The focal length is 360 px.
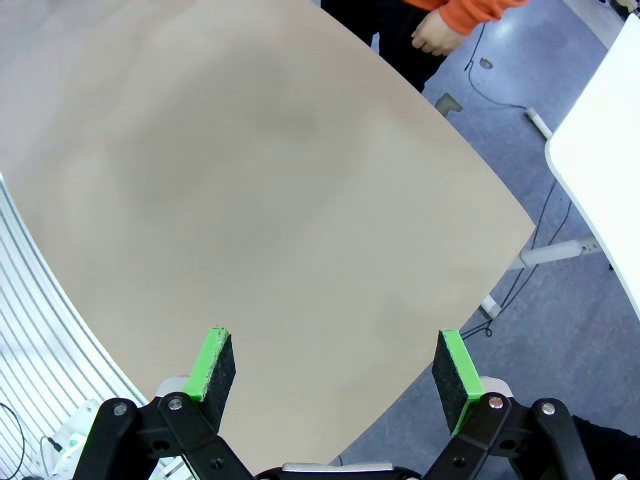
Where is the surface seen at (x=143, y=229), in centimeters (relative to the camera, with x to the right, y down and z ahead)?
(-23.7, -2.5, 44.5)

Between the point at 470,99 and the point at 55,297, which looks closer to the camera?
the point at 55,297

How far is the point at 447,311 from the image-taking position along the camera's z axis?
1.587 ft

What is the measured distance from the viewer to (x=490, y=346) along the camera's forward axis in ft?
4.648

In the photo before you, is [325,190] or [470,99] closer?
[325,190]

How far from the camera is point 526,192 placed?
5.113 ft

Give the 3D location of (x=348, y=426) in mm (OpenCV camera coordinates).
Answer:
(37, 237, 441)

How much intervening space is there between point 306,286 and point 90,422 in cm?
47.8

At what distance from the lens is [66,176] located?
0.438 meters

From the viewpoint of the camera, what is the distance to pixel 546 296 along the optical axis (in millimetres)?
1491

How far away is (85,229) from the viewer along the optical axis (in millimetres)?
432

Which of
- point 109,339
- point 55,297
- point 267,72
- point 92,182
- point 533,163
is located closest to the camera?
point 109,339

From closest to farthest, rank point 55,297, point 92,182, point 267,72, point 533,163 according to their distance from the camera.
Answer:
point 92,182 < point 267,72 < point 55,297 < point 533,163

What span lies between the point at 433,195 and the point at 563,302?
58.13 inches

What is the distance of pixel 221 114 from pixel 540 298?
160.6 centimetres

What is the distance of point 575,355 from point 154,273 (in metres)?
1.903

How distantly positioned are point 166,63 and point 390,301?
0.495 metres

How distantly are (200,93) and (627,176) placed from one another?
909 millimetres

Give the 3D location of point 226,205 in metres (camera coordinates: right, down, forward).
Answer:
(-0.124, -0.056, 0.465)

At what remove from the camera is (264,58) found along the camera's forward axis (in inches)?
19.95

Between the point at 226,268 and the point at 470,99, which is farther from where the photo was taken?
the point at 470,99

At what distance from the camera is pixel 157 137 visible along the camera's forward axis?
46.6 centimetres

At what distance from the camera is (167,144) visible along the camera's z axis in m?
0.466
